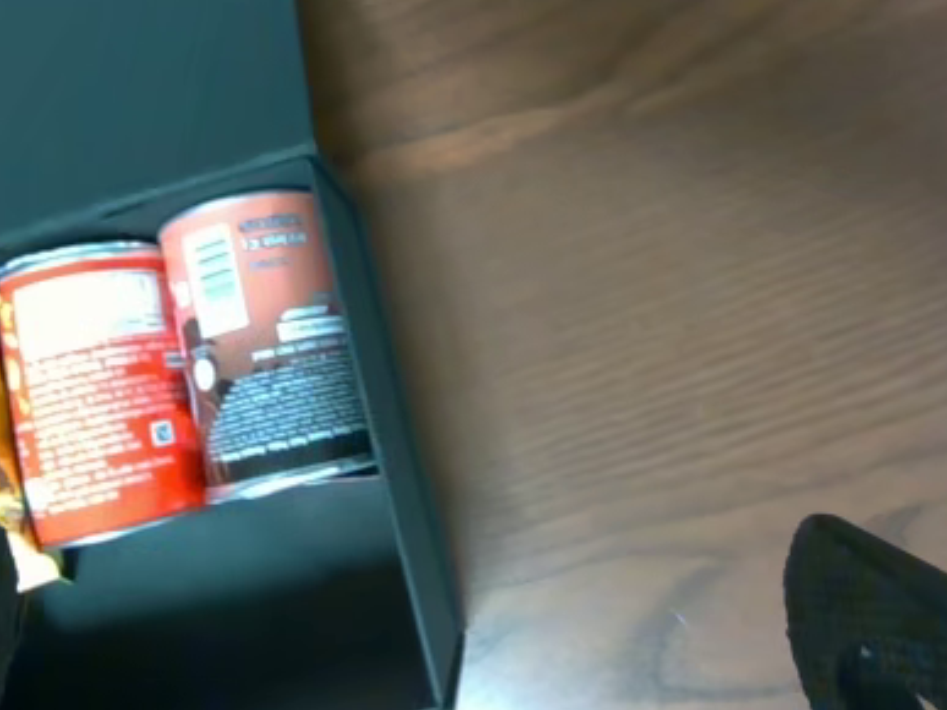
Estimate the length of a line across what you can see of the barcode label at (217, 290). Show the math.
Real size ≈ 3.7 cm
Edges: (203, 228), (226, 331)
Size in pixels = sqrt((226 - 203)^2 + (331 - 228)^2) = 106 px
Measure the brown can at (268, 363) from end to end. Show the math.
Real size ≈ 9.9 cm
Edges: (234, 196), (294, 484)
Size in pixels = sqrt((294 - 234)^2 + (484 - 196)^2) = 294 px
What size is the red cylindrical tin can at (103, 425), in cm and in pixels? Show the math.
Real size ≈ 9.9 cm
Edges: (70, 249), (123, 530)
Size in pixels = sqrt((123 - 70)^2 + (530 - 249)^2) = 286 px
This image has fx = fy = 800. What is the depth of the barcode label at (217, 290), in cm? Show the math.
Distance from the camera = focal length * real size / size in pixels = 800 * 3.7 / 106 = 27.9 cm
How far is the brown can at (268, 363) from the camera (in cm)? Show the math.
Distance from the camera = focal length * real size / size in pixels = 800 * 9.9 / 294 = 26.9 cm
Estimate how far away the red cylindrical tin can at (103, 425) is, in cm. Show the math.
Distance from the camera = focal length * real size / size in pixels = 800 * 9.9 / 286 = 27.7 cm
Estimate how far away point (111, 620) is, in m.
0.332
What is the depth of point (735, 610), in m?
0.302
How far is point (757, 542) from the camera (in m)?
0.304
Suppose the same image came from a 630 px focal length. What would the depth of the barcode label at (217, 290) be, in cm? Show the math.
Distance from the camera = focal length * real size / size in pixels = 630 * 3.7 / 106 = 22.0 cm
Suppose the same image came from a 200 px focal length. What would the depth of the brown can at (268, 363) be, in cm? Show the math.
Distance from the camera = focal length * real size / size in pixels = 200 * 9.9 / 294 = 6.7 cm
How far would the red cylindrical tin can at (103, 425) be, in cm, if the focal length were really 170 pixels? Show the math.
Distance from the camera = focal length * real size / size in pixels = 170 * 9.9 / 286 = 5.9 cm
